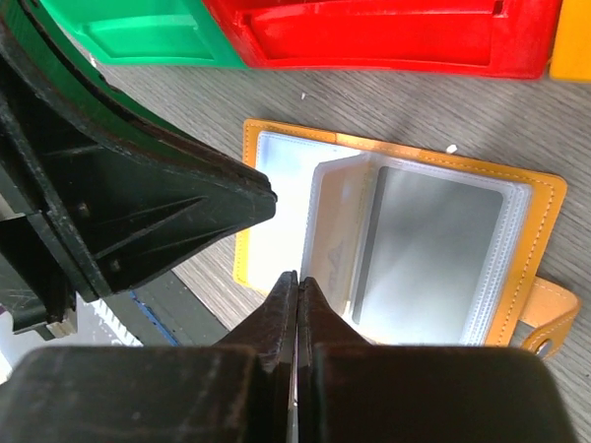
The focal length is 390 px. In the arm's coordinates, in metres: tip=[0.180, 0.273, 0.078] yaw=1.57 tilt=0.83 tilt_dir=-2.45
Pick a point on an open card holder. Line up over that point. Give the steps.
Open card holder: at (436, 241)
Going straight down, the gripper lands at: (337, 261)
Gap right in the picture ≈ 0.035 m
Gap up in the picture ≈ 0.009 m
Picture right, in the arm's axes = (cos(yaw), sin(yaw)) = (cos(1.57), sin(1.57)) = (0.001, 1.000)
Picture up, in the arm's axes = (-sin(yaw), cos(yaw)) = (-1.000, 0.001)
Move = gap right × picture right + gap up × picture up = 0.035 × (0.001, 1.000) + 0.009 × (-1.000, 0.001) = (-0.009, 0.035) m
Target = tip + move = (0.180, 0.273) + (-0.009, 0.035) = (0.171, 0.308) m
Distance to move = √((-0.009)² + 0.035²) = 0.036 m
Lined up before the move (within 0.02 m)? 0.036 ≥ 0.02, so no
